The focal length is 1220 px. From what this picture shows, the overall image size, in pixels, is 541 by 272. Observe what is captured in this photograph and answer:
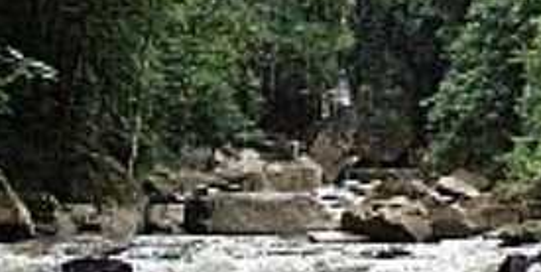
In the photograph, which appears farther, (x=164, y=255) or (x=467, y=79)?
(x=467, y=79)

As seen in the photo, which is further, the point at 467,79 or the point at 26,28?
the point at 467,79

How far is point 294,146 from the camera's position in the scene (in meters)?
30.6

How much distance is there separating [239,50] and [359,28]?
10.3 metres

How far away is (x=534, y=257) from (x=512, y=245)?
2.82 meters

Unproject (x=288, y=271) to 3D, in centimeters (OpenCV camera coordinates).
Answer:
(14, 105, 957)

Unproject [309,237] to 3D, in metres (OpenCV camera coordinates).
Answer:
(0.43, 1.11, 13.43)

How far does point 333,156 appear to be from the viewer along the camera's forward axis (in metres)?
30.5

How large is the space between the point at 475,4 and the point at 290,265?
1397cm

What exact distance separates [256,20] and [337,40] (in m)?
4.77

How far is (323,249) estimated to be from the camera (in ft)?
38.5

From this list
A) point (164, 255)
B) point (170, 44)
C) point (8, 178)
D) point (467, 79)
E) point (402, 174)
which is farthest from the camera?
point (402, 174)

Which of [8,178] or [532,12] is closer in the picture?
[8,178]

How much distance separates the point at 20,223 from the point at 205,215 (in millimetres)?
2938

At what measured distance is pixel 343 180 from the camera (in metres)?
28.4

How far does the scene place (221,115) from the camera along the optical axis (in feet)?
71.4

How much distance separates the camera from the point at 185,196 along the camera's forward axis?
19.0 meters

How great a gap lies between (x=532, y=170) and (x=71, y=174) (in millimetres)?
6524

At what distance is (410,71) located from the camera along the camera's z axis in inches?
1217

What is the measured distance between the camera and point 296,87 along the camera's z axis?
3215 centimetres

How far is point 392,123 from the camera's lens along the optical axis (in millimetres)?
30915

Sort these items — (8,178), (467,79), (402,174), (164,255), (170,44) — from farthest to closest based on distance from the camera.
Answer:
1. (402,174)
2. (467,79)
3. (170,44)
4. (8,178)
5. (164,255)

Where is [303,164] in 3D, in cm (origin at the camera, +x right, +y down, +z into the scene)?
(73, 62, 2656)
